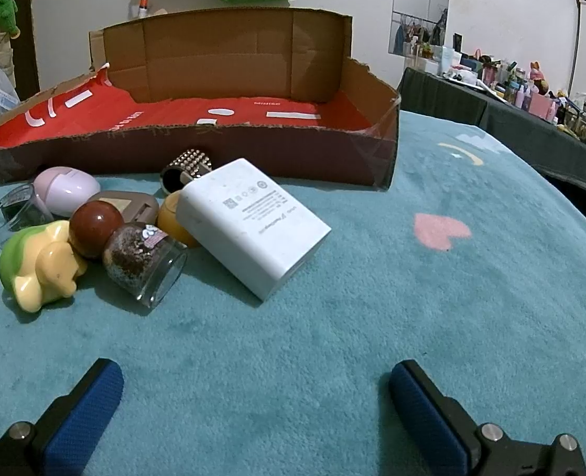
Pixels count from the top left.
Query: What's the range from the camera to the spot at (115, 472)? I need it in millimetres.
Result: Approximately 68 millimetres.
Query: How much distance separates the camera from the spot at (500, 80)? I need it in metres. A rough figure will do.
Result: I'd estimate 1.20 metres.
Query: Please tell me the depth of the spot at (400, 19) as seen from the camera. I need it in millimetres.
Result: 1211 millimetres from the camera.
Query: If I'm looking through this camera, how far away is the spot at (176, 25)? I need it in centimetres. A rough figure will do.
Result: Around 36 centimetres.
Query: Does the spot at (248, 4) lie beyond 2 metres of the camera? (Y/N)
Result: N.
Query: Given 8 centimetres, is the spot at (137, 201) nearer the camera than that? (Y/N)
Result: N.
